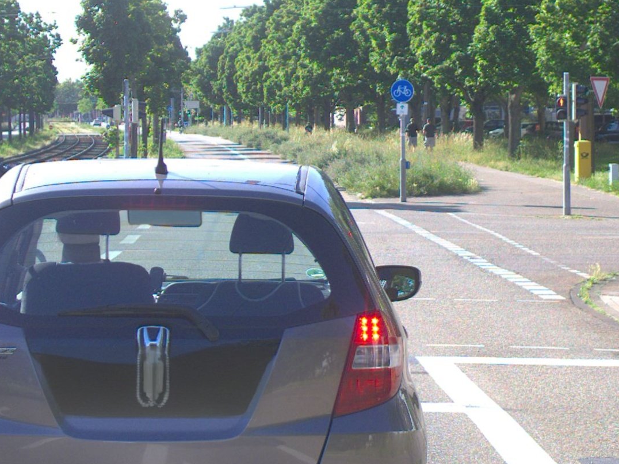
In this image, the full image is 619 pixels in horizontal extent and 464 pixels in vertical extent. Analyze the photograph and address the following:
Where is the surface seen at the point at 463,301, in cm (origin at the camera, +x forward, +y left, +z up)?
(2127, -166, -74)

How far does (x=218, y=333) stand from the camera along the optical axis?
7169 mm

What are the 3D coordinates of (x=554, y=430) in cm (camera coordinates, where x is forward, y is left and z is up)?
(1141, -141, -114)

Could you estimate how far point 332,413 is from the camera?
5.73 m

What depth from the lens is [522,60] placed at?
66409mm

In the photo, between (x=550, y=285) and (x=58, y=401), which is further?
(x=550, y=285)

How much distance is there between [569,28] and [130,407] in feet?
166

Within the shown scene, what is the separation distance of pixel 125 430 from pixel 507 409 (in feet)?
22.8

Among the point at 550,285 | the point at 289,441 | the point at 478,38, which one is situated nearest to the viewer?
the point at 289,441

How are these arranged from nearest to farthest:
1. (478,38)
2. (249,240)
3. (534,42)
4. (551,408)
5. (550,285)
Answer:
(249,240) < (551,408) < (550,285) < (534,42) < (478,38)

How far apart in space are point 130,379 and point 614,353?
36.4 ft

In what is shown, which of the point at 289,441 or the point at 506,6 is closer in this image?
the point at 289,441

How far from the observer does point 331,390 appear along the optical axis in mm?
5767

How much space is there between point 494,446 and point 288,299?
154 inches

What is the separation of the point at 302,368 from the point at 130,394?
1.66ft

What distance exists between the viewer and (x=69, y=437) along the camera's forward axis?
5730 mm

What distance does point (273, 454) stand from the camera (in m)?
5.72

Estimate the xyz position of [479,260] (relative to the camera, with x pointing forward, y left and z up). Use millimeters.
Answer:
(29166, -2509, -420)

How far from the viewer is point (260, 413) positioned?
5.70 meters

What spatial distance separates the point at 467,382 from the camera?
547 inches

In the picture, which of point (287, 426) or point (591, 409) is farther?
point (591, 409)

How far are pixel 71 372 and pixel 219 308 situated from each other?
4.46ft

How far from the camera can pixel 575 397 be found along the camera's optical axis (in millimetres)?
13142
